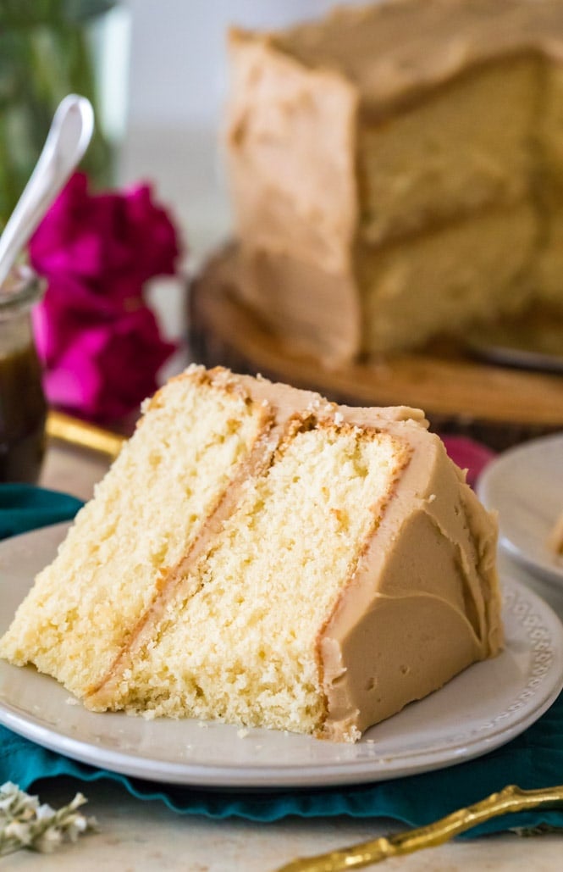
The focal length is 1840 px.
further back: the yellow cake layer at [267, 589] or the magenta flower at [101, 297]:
the magenta flower
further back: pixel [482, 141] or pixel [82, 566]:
pixel [482, 141]
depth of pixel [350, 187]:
32.1 in
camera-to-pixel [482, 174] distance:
34.6 in
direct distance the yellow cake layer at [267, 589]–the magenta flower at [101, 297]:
9.5 in
